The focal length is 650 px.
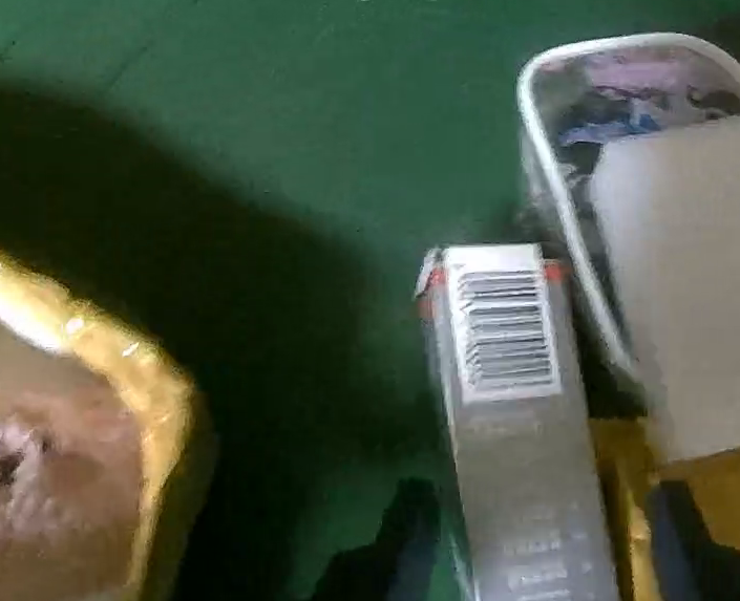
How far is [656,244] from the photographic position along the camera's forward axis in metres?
0.109

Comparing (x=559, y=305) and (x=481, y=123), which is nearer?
(x=559, y=305)

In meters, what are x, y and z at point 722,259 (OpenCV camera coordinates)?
(0.063, -0.008, 0.105)

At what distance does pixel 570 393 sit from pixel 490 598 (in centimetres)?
3.9

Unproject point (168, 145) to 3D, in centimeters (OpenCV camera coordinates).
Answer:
(-5.1, -3.7, 15.1)

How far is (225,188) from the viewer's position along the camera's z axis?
148mm

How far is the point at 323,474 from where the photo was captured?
127mm

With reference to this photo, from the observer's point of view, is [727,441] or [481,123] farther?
[481,123]

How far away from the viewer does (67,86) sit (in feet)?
0.513

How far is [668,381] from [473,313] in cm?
3.7

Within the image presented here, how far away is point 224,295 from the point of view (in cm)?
13.9

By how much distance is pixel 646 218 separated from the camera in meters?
0.111

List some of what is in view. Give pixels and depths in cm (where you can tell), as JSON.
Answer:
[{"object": "grey barcoded carton", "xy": [524, 478], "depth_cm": 10.7}, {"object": "white-rimmed tray", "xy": [612, 91]}, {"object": "yellow bag", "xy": [24, 322]}]

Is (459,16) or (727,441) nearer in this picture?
(727,441)

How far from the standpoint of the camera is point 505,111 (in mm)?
162

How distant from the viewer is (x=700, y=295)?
104mm

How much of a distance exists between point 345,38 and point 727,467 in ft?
0.462

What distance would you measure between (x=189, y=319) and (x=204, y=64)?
0.227ft
